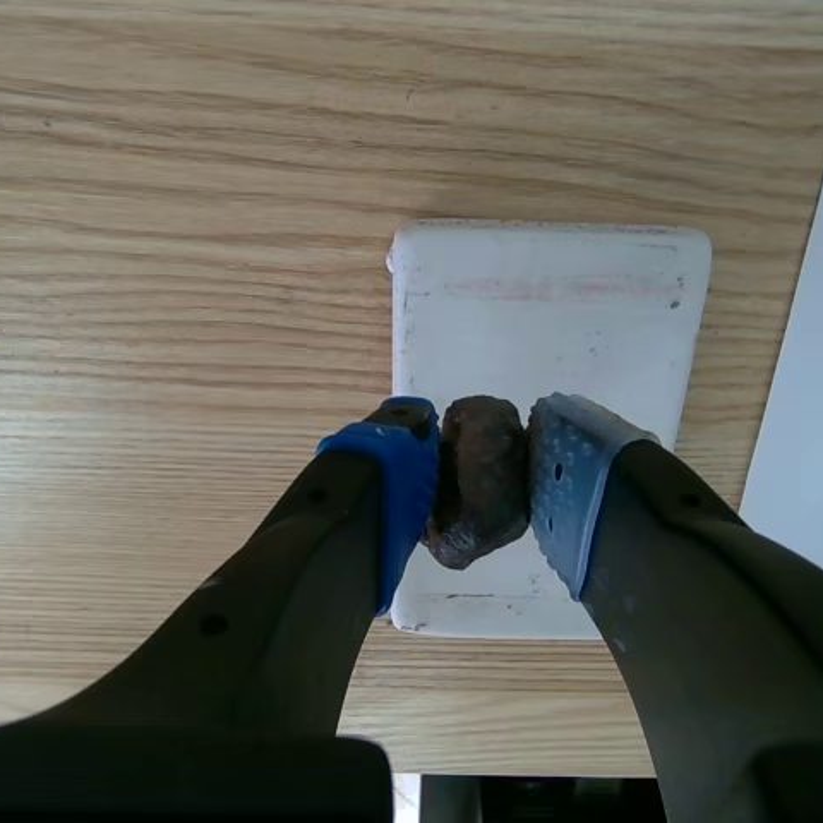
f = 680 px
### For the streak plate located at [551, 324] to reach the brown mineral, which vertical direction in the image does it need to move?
down

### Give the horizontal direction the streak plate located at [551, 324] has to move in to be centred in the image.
left

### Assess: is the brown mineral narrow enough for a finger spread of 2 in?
yes

